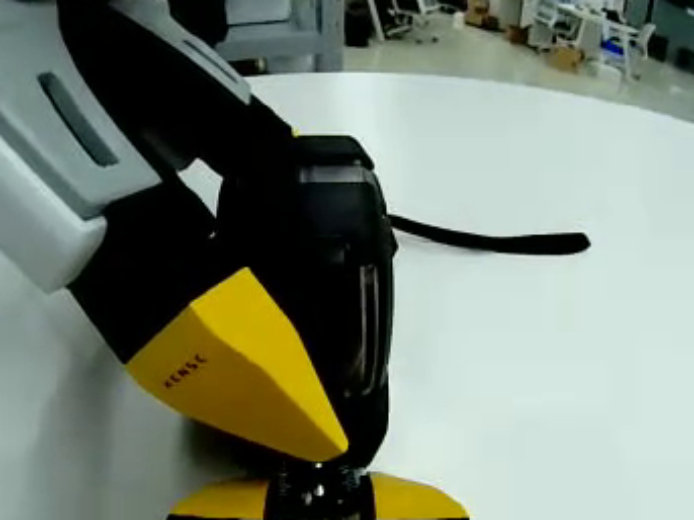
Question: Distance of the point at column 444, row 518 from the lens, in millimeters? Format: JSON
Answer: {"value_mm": 80}

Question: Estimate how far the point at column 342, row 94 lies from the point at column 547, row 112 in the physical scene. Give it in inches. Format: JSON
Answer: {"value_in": 9.2}

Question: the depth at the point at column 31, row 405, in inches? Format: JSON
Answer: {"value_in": 5.2}

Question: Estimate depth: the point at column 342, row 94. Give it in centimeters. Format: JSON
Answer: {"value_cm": 41.2}

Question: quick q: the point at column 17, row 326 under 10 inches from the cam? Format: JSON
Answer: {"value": true}

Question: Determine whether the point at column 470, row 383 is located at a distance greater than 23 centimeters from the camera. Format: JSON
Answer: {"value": false}

